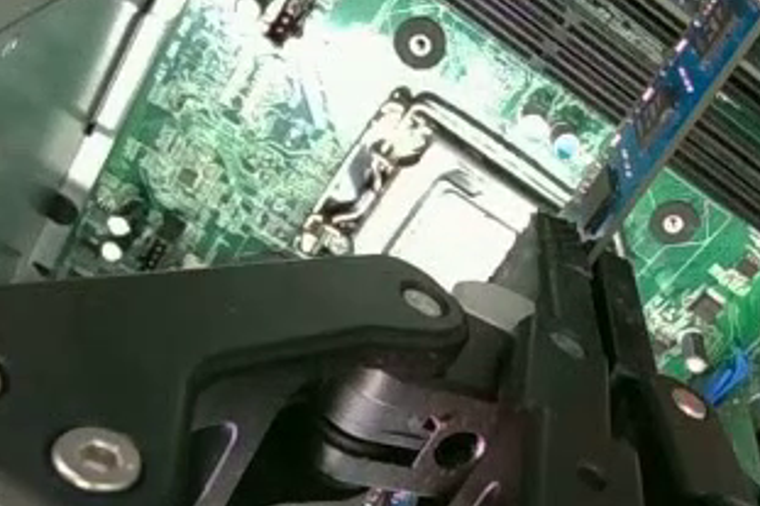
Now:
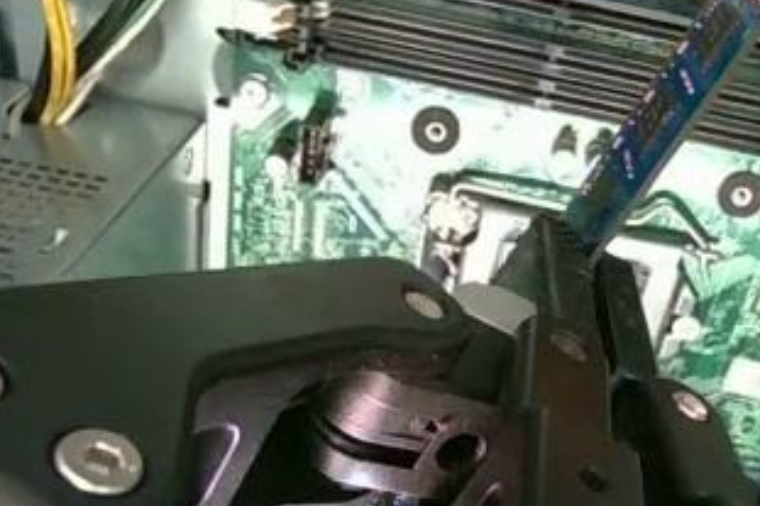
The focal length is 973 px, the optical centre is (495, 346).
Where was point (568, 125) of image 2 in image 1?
[546, 90]
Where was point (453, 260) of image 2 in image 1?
[382, 175]
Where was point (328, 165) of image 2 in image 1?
[298, 30]
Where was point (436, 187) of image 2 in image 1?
[395, 98]
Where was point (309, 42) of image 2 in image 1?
out of view
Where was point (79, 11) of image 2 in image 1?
out of view
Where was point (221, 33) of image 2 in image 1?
out of view
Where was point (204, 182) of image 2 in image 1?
out of view
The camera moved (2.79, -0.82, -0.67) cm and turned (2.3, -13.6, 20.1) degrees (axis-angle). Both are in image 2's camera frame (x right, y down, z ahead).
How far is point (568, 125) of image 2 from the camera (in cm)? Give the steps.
Match in image 1: (546, 90)
Lens distortion: small
Without the rotation = (546, 90) rotated by (-2.3, 13.6, -20.1) degrees = (690, 81)
Disparity in x = 690 - 568 = 122 px
Pixels from centre = 690 - 495 = 195 px
Depth = (focal length × move right - pixels from centre × move ahead) / disparity = (973 × 2.79 - 195 × (-0.67)) / 122 = (2714.67 - (-130.65)) / 122 = 2845.32 / 122 = 23.3 cm
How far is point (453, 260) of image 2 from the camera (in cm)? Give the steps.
Match in image 1: (382, 175)
Lens distortion: small
Without the rotation = (382, 175) rotated by (-2.3, 13.6, -20.1) degrees = (565, 224)
Disparity in x = 565 - 453 = 112 px
Pixels from centre = 565 - 495 = 70 px
Depth = (focal length × move right - pixels from centre × move ahead) / disparity = (973 × 2.79 - 70 × (-0.67)) / 112 = (2714.67 - (-46.9)) / 112 = 2761.57 / 112 = 24.7 cm
